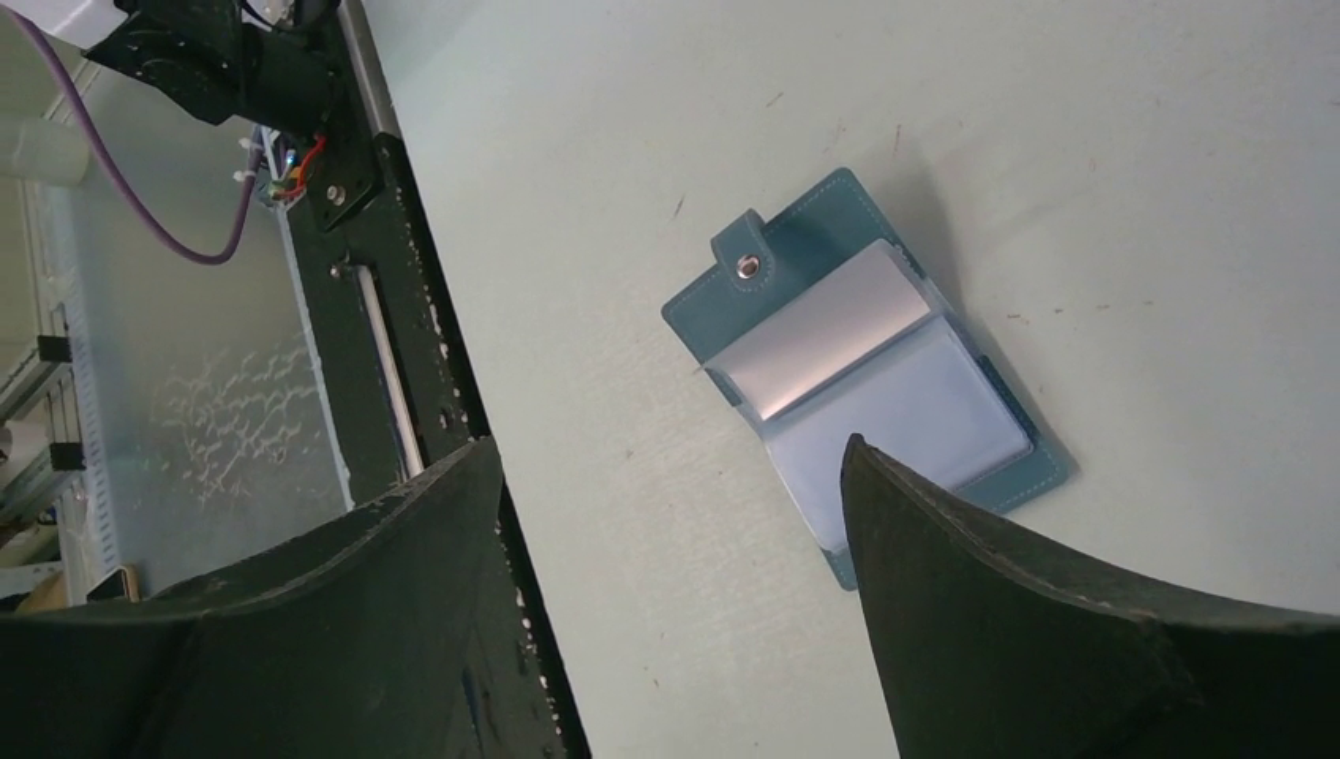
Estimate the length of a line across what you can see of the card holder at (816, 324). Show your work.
Actual size: about 9.9 cm
Edge pixels: (763, 440), (954, 314)
Apparent size = sqrt((954 - 763)^2 + (440 - 314)^2) = 229 px
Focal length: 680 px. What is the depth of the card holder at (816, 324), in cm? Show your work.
Depth = focal length * actual size / apparent size = 680 * 9.9 / 229 = 29.4 cm
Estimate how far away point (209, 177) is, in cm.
60.4
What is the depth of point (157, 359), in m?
0.624
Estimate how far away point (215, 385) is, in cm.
56.9
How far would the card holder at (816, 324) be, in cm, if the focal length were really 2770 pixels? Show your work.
Depth = focal length * actual size / apparent size = 2770 * 9.9 / 229 = 119.8 cm
